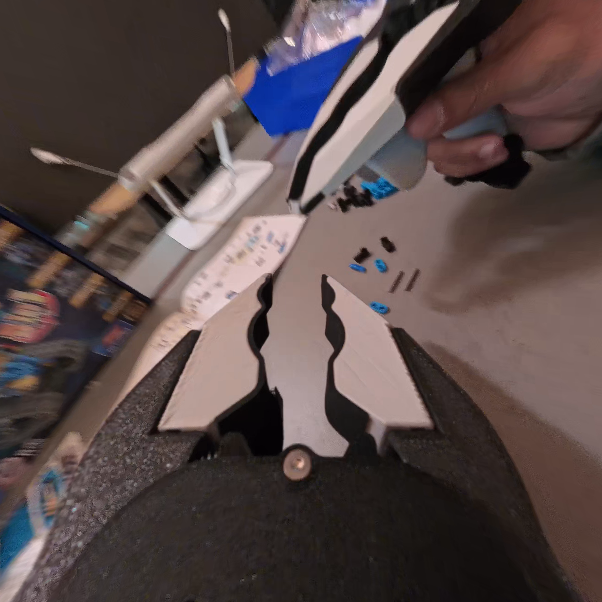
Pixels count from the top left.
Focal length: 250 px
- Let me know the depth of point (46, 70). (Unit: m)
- 0.287 metres
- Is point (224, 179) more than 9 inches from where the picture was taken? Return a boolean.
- true
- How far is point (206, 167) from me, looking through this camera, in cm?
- 246.1 centimetres
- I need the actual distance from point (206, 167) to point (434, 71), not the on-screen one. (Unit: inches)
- 111.0 inches
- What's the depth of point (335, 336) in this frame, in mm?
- 106 millimetres
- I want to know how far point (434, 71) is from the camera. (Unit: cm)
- 10.7 centimetres
